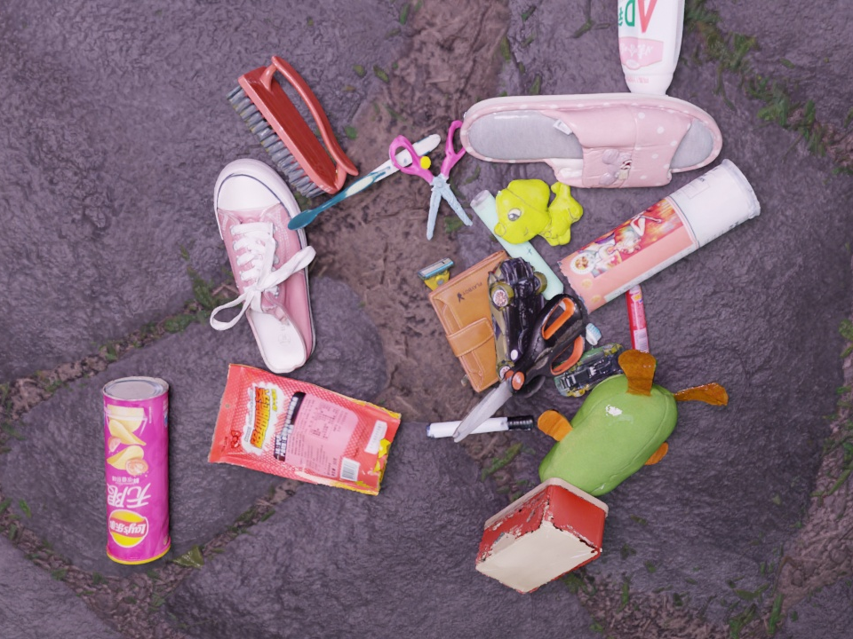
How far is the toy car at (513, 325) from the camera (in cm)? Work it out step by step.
Opposite edges: (508, 258), (508, 379)
True size ≈ 13.3 cm
Apparent size = 379 - 258 = 121 px
Focal length ≈ 820 px
Distance = focal length × true size / apparent size = 820 × 13.3 / 121 = 90.1 cm
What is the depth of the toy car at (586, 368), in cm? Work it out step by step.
Opposite edges: (556, 387), (623, 348)
True size ≈ 9.2 cm
Apparent size = √((623 - 556)² + (387 - 348)²) = 78 px
Distance = focal length × true size / apparent size = 820 × 9.2 / 78 = 96.7 cm
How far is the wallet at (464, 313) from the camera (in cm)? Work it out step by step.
Opposite edges: (477, 262), (477, 392)
True size ≈ 14.8 cm
Apparent size = 392 - 262 = 130 px
Distance = focal length × true size / apparent size = 820 × 14.8 / 130 = 93.4 cm
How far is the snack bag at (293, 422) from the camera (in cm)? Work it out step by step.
Opposite edges: (218, 410), (390, 450)
True size ≈ 20.5 cm
Apparent size = √((390 - 218)² + (450 - 410)²) = 177 px
Distance = focal length × true size / apparent size = 820 × 20.5 / 177 = 95.0 cm
